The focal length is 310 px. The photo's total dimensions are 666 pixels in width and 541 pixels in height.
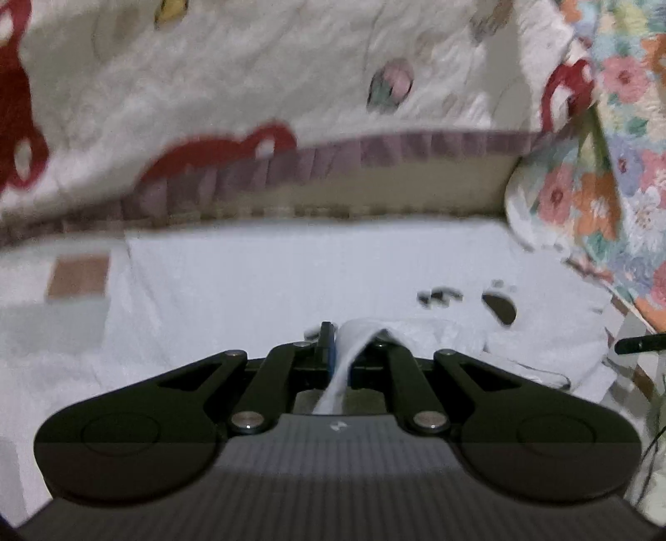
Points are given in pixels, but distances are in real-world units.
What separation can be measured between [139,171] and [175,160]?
43 millimetres

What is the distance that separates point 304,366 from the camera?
0.313 ft

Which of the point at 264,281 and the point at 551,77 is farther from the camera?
the point at 551,77

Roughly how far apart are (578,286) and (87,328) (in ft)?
2.248

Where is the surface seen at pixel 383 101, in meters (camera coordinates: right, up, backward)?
(0.062, 0.204, -0.364)

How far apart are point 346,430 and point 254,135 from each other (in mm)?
328

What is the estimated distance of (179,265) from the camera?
0.272m

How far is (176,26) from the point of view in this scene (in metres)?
0.214

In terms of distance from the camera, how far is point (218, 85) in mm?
270

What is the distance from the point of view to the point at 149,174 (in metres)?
0.286

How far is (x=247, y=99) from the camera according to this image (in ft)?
0.960

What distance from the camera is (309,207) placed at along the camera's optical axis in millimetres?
413

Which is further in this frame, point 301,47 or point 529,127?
point 529,127

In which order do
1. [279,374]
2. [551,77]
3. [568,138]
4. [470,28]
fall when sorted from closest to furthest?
[279,374], [470,28], [551,77], [568,138]

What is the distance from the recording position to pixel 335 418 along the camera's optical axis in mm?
62

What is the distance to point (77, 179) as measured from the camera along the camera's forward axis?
24.2cm

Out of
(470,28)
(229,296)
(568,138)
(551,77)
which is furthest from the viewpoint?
(568,138)

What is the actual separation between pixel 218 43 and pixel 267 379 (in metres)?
0.317

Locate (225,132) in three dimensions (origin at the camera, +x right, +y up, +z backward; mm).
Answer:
(-119, 136, -303)

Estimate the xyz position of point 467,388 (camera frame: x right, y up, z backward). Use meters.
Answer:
(0.034, -0.033, -0.069)

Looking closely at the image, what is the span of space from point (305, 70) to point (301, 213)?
0.187 meters

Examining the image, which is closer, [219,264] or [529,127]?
[219,264]

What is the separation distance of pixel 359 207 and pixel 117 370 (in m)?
0.371
